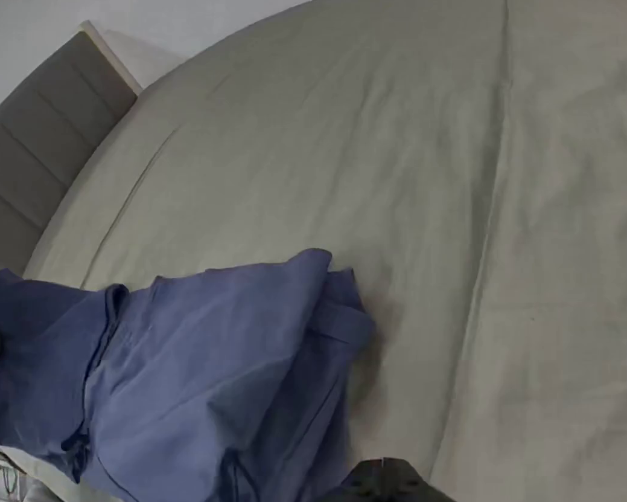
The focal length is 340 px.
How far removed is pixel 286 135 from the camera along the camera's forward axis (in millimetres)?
352

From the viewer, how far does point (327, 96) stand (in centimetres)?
37.0

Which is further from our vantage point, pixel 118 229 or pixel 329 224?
pixel 118 229

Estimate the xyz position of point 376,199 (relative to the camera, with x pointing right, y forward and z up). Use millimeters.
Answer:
(44, 241, 37)

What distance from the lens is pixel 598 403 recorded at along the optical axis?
11.0 cm

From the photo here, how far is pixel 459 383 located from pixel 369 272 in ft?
0.286

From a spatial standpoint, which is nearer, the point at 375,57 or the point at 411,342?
the point at 411,342

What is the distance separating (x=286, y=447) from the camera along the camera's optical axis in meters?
0.157

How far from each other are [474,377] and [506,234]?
89mm

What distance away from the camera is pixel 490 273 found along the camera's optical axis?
0.173m

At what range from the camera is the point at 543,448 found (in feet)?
0.366

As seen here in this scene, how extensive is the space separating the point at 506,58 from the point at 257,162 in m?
0.282

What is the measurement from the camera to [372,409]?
15.9 cm

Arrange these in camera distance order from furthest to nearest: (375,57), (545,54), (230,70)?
(230,70)
(375,57)
(545,54)

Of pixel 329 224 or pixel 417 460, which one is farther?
pixel 329 224

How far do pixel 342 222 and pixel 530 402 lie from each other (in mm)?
167

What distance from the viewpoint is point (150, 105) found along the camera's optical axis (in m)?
0.834

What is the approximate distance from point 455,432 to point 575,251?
0.406ft

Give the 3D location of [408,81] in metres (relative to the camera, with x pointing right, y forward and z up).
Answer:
(0.090, 0.327, 0.181)

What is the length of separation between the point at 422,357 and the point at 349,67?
37.1cm

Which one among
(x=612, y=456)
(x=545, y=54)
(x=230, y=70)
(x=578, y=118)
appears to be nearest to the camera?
(x=612, y=456)

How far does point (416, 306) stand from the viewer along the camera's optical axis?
181 millimetres

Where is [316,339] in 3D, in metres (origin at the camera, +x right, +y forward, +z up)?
(0.001, 0.180, -0.047)
